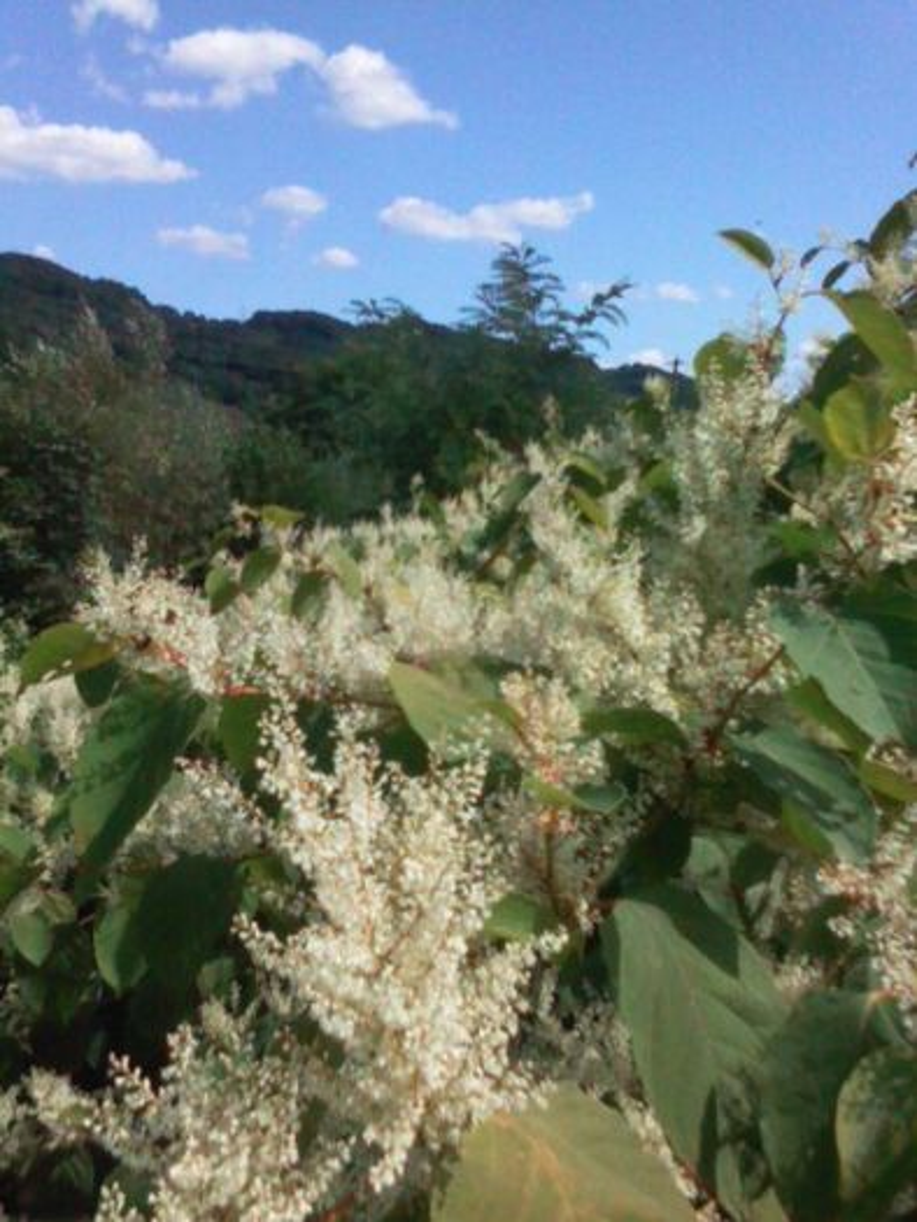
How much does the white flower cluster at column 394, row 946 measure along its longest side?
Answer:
Roughly 13 cm.
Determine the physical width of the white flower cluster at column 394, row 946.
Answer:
It measures about 8 cm.
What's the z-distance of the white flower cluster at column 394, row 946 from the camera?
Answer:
63 cm, roughly.
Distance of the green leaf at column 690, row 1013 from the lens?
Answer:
Approximately 69 cm.
